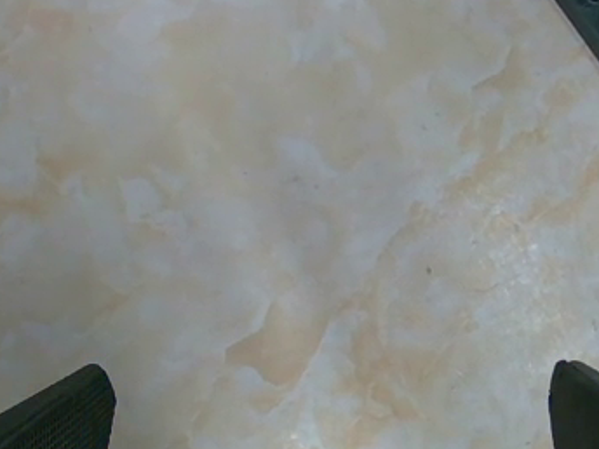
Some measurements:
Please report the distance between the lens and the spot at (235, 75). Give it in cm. Maybe 30.7 cm.
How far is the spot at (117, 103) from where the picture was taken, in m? Looks like 0.301 m.
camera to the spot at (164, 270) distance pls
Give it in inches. The spot at (164, 270) sits about 11.7 in away.
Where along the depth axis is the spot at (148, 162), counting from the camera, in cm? It's 30.0 cm away.
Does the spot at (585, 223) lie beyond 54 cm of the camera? nope
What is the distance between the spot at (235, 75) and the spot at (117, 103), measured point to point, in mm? Roughly 48 mm.
